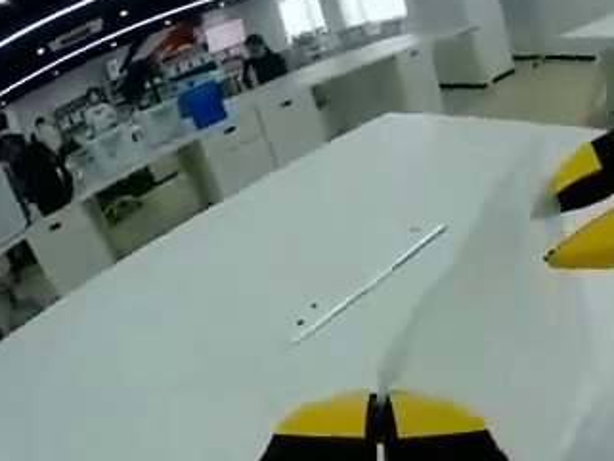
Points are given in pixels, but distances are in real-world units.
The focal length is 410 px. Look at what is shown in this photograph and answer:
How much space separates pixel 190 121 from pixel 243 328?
197.9cm

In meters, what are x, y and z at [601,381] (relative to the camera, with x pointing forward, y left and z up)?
(0.287, -0.268, -0.150)

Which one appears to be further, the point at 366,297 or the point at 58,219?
the point at 58,219

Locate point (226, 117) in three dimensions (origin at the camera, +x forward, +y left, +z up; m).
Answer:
(2.248, 0.476, 0.638)

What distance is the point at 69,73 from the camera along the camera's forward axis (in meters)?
4.772

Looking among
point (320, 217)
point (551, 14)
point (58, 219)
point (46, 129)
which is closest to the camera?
point (320, 217)

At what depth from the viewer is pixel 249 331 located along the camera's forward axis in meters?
0.565

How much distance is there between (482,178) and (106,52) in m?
5.925

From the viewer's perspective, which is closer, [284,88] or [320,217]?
[320,217]

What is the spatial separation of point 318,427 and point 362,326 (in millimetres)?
415

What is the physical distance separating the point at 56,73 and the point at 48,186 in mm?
4167

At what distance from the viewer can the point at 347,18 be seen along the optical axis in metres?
5.324

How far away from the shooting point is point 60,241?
183.8 cm

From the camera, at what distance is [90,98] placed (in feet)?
15.813

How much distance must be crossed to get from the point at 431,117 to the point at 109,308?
3.142ft

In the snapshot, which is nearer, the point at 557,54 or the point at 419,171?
the point at 419,171

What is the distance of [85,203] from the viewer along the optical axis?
6.375ft

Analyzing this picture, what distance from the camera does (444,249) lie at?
562 mm

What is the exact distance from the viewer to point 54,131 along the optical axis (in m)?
4.230

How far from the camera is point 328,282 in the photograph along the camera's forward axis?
598mm

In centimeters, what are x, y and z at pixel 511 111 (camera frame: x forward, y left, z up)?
(276.6, -157.2, 92.3)

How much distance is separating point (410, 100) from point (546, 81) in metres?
1.608

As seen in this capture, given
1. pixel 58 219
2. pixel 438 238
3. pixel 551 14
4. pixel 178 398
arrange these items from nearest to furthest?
1. pixel 178 398
2. pixel 438 238
3. pixel 58 219
4. pixel 551 14
